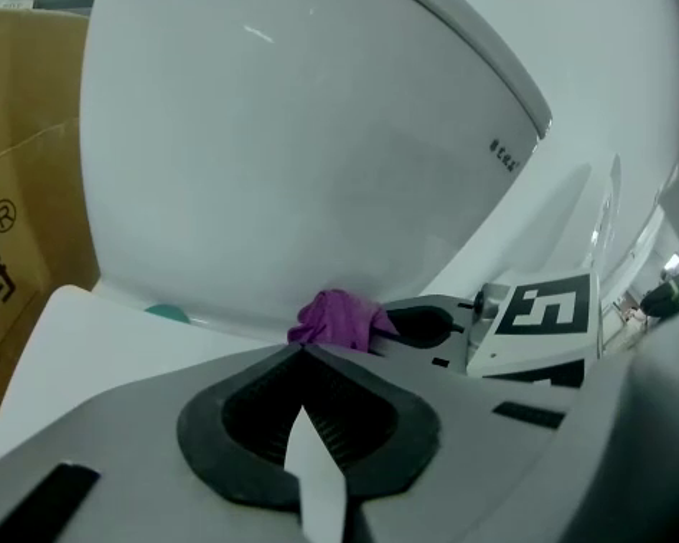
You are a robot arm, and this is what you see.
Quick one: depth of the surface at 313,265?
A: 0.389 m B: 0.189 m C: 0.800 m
B

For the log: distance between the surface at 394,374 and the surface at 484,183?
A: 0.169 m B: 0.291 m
A

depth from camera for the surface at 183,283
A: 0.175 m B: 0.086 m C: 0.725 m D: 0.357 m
A

